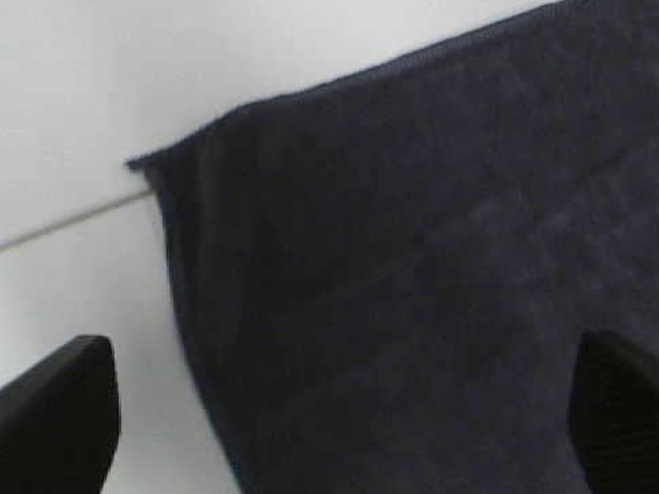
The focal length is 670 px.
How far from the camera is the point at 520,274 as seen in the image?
0.836ft

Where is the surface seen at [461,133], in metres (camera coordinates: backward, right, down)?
(-0.266, 0.053, -0.046)

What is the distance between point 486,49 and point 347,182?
85 mm

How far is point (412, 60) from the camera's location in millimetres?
273

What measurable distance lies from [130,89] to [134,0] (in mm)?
39

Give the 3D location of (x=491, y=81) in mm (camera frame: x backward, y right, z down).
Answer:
(-273, 67, -68)

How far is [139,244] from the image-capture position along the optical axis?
9.64 inches

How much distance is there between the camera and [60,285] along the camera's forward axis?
0.239m

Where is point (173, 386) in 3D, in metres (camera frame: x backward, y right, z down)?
(-0.235, -0.053, 0.047)

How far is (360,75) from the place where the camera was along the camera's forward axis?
0.881 feet

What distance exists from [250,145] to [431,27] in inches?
3.69

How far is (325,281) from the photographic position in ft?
0.810

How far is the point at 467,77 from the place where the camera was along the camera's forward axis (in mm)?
273

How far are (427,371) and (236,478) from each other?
0.074 metres

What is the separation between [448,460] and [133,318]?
120mm

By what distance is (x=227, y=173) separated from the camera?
250mm

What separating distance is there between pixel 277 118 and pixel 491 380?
0.413ft

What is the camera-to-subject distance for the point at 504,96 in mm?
272
